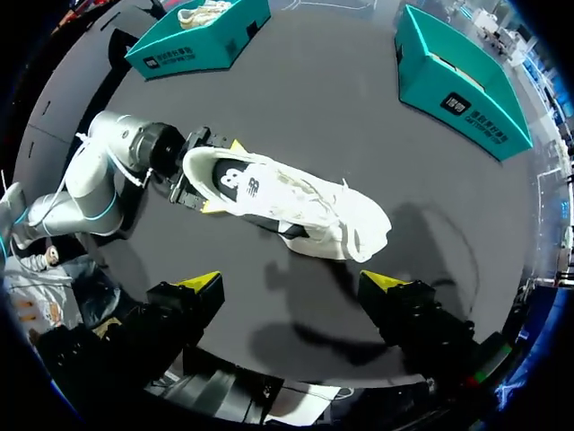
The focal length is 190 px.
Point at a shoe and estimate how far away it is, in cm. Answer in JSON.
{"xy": [324, 219], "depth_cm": 21.2}
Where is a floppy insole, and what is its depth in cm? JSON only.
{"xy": [228, 170], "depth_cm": 26.8}
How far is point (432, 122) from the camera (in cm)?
29.3
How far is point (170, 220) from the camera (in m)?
0.319
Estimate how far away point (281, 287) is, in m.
0.288
